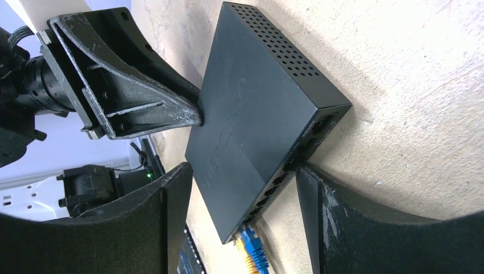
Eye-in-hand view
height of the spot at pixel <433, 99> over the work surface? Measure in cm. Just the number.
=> 0.0
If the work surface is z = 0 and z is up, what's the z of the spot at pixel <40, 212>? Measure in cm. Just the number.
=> 18.5
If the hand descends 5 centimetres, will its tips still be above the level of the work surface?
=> no
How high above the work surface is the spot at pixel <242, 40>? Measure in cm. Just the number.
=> 2.4
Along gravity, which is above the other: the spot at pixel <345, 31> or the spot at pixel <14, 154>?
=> spot at pixel <14, 154>
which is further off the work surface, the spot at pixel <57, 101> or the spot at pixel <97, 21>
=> spot at pixel <57, 101>
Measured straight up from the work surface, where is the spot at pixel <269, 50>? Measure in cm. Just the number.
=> 2.2
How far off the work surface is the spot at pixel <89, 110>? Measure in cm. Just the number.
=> 10.3
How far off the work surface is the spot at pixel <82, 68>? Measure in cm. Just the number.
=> 10.3
